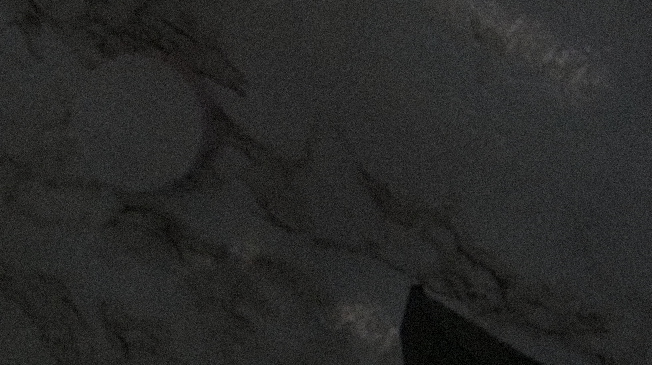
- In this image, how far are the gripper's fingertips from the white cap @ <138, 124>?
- Approximately 8.9 cm
